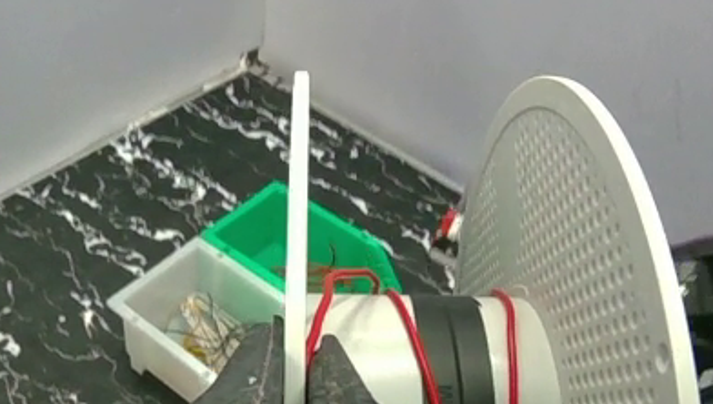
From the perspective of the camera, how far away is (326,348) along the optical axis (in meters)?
0.126

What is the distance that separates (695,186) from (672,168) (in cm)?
3.1

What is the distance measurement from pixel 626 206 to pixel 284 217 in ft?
2.418

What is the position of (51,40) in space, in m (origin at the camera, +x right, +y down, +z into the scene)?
(-0.347, -0.182, 0.882)

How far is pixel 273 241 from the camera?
88.3 centimetres

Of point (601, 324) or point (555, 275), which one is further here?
point (555, 275)

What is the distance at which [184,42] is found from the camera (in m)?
1.060

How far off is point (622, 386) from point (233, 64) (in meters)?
1.067

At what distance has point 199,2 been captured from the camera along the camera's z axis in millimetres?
1044

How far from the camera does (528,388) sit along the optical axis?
17.5 centimetres

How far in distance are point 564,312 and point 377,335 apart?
0.135 ft

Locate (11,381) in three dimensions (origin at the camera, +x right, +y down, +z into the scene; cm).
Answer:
(-32.5, 16.9, 71.3)

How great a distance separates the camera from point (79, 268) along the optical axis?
83.0cm

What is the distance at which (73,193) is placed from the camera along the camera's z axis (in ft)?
2.999

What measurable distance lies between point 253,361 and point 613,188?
3.15 inches

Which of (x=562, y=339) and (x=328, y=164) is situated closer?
(x=562, y=339)

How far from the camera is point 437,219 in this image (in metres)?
0.970

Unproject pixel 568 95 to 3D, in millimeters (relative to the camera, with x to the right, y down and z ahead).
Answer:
(48, -24, 183)

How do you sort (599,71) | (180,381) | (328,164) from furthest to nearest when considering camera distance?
(328,164) > (599,71) > (180,381)

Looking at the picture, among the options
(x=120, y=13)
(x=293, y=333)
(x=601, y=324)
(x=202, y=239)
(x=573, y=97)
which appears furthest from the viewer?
(x=120, y=13)

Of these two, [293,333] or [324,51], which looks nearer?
[293,333]

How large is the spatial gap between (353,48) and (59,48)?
38.7 centimetres

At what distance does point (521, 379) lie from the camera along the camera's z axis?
0.580 feet
